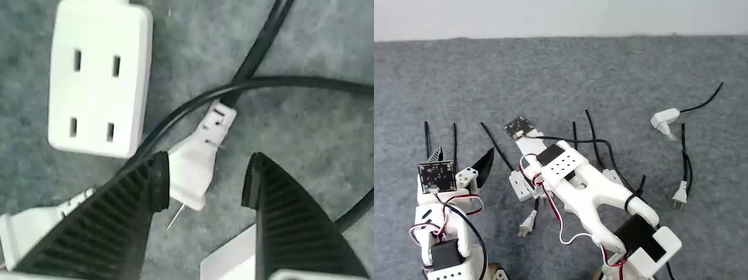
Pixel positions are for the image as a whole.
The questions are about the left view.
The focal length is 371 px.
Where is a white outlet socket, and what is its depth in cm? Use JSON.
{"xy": [99, 90], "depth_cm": 12.0}
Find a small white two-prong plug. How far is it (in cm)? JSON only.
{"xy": [198, 159], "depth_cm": 13.6}
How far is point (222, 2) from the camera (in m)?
0.128
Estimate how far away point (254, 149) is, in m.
0.145
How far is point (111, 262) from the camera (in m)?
0.086
